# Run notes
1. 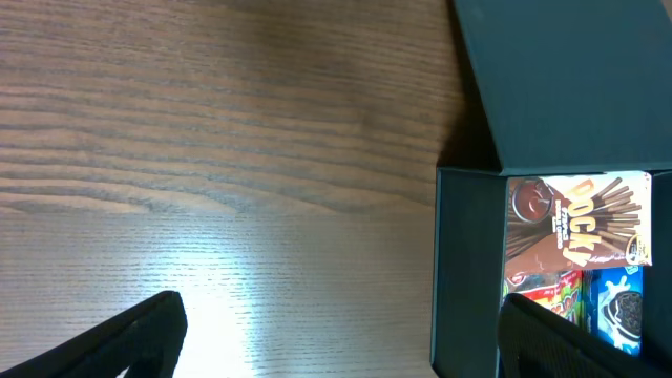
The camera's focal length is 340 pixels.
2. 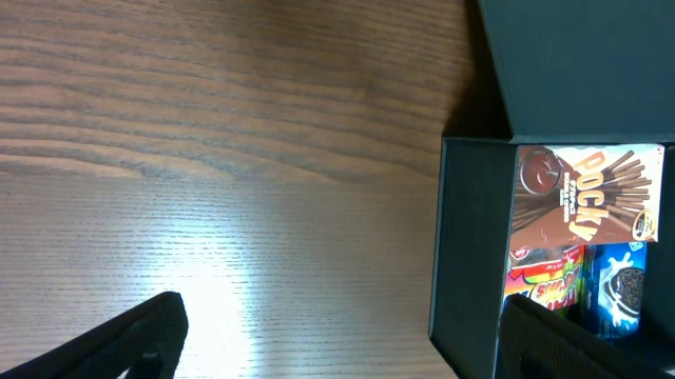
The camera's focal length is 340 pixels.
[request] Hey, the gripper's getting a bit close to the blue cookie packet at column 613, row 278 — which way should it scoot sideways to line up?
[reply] right
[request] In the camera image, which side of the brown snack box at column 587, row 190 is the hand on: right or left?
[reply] left
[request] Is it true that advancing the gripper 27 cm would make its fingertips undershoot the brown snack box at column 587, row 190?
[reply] nope
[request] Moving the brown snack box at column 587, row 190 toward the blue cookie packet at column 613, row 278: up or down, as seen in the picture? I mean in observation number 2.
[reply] down
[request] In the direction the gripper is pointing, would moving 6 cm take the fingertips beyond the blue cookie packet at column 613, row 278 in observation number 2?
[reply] nope
